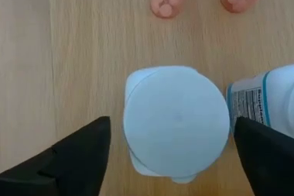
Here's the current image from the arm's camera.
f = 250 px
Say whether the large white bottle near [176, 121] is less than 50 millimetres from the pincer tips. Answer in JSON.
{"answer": true}

